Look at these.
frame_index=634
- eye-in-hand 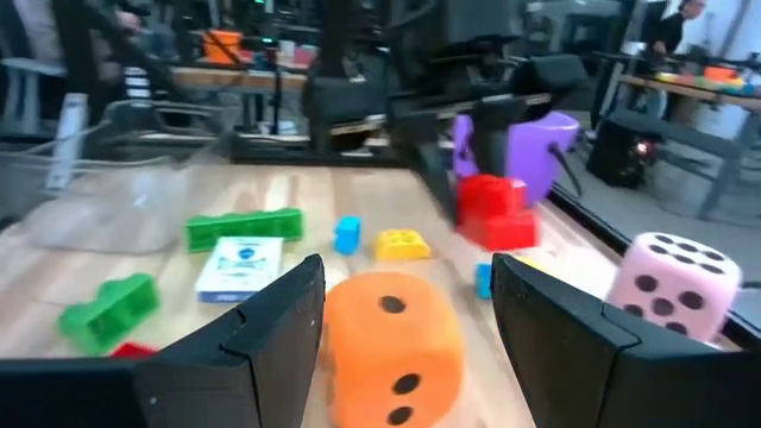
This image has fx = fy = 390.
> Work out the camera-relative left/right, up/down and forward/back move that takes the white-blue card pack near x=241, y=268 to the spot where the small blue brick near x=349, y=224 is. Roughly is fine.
10 centimetres right, 4 centimetres up, 7 centimetres forward
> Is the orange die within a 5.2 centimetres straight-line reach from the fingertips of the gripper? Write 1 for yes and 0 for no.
0
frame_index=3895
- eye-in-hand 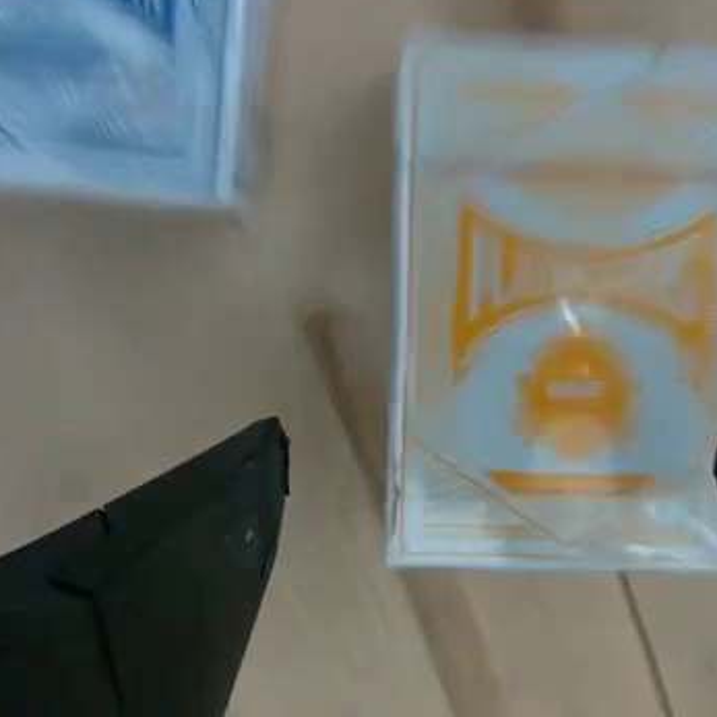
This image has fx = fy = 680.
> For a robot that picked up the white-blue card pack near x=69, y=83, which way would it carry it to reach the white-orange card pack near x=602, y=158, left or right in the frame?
right
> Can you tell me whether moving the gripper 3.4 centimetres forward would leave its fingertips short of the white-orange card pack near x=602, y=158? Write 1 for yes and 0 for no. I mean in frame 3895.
0
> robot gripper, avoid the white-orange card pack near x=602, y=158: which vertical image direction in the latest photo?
down
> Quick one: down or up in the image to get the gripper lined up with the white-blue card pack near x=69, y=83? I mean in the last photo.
up
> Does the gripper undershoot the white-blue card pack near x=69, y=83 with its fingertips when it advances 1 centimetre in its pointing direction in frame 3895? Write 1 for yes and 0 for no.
1
